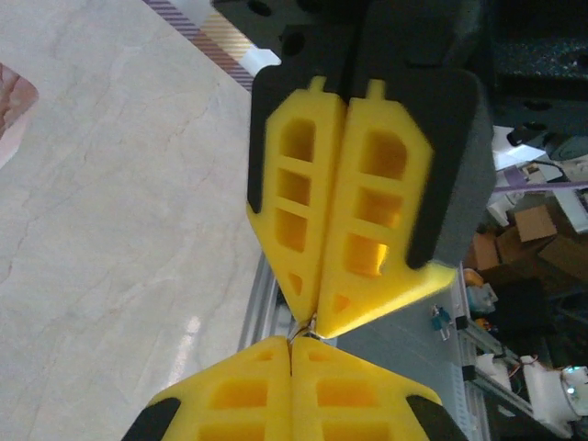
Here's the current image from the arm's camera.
closer one (the spot at (408,66), the spot at (79,61)) ... spot at (408,66)
lens-to-spot at (82,296) distance (centimeters) ... 33.4
the spot at (327,284) distance to camera (centimeters) ... 9.0
